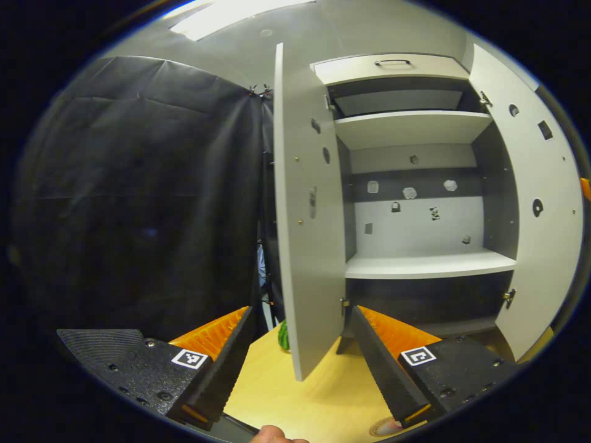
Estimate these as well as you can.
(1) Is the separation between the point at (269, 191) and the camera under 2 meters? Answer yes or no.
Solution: yes
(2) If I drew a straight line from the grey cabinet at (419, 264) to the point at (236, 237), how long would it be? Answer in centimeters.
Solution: The grey cabinet at (419, 264) and the point at (236, 237) are 64.0 centimeters apart.
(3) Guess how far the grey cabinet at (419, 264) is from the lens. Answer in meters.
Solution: The grey cabinet at (419, 264) is at a depth of 0.421 meters.
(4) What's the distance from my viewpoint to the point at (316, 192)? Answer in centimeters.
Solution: The point at (316, 192) is at a depth of 31.0 centimeters.
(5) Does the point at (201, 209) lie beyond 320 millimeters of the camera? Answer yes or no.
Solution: yes
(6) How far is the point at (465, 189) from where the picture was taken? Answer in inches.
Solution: Looking through the camera, the point at (465, 189) is about 18.6 inches away.
